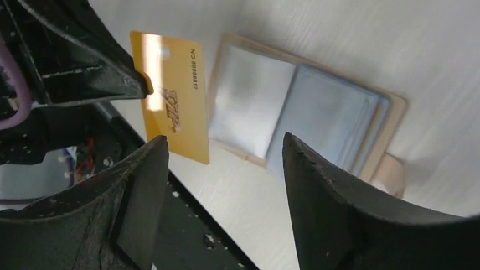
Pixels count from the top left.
**How far am I from the yellow credit card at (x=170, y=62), measured at the fingertips?
[a] 5 cm
[b] 10 cm
[c] 7 cm**
[c] 7 cm

